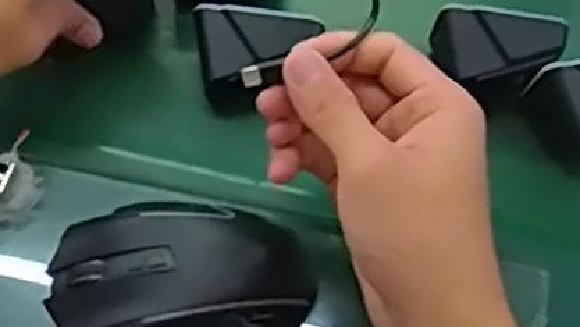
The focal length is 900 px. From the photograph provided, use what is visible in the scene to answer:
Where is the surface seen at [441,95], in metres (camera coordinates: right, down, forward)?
(0.062, -0.028, 0.368)

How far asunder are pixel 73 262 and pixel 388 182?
15.0 cm

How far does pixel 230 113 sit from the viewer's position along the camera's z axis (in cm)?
48.1

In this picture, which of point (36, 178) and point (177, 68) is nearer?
point (36, 178)

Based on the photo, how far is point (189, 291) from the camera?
14.94 inches

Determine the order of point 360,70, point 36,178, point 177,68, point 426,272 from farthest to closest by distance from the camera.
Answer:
point 177,68, point 36,178, point 360,70, point 426,272

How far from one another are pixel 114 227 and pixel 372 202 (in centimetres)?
12.3

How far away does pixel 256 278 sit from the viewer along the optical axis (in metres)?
0.395

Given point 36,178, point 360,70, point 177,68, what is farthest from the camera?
point 177,68

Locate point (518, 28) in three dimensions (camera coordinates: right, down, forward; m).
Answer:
(0.118, -0.070, 0.469)

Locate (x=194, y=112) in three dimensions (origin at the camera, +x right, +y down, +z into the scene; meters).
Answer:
(-0.053, -0.028, 0.497)

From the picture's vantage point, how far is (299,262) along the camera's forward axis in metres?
0.419

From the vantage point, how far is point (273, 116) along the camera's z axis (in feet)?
1.239

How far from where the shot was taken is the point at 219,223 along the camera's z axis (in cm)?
40.2

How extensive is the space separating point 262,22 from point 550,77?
148mm

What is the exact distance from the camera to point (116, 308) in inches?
15.06

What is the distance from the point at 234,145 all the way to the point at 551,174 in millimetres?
171

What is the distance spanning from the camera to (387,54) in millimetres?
380

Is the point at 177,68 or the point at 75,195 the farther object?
the point at 177,68

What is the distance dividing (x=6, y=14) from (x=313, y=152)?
0.500 feet

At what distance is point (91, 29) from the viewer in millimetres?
477

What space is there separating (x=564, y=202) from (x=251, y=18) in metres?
0.193
